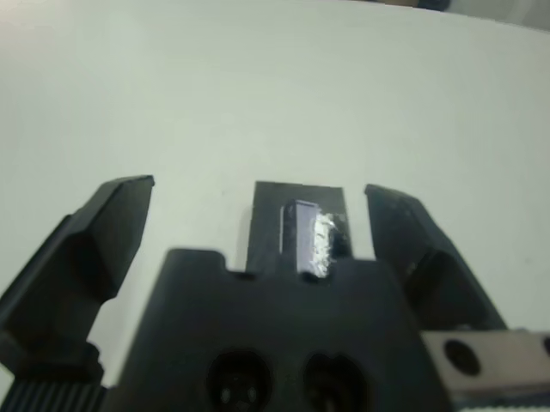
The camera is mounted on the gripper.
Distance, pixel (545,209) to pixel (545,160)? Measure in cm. 6.0
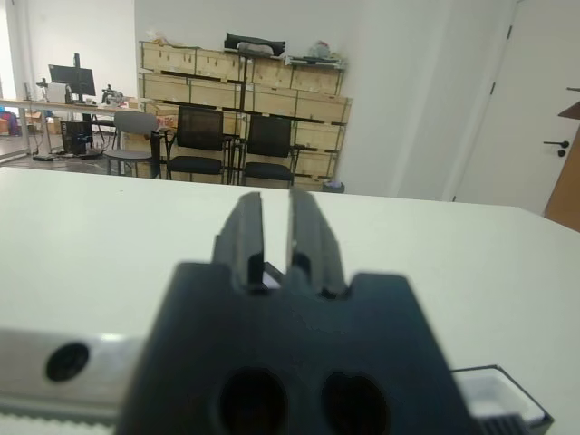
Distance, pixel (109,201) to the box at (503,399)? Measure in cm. 55.5
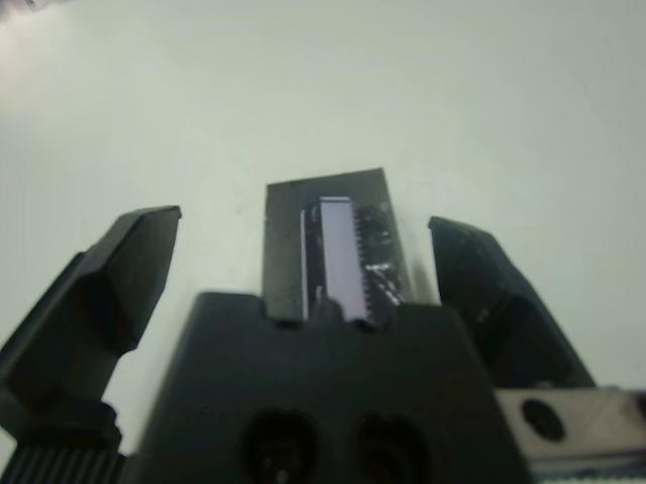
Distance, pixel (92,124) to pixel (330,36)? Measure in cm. 19.5
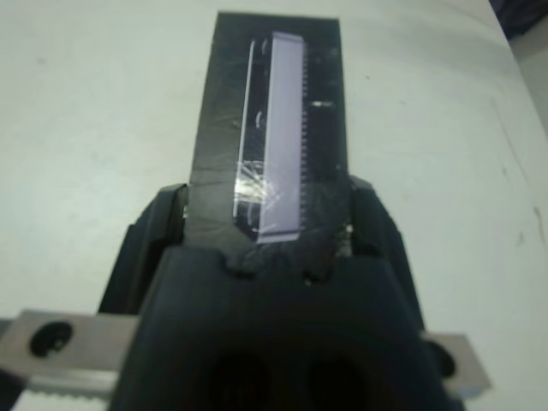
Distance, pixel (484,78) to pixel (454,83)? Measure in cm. 4.1
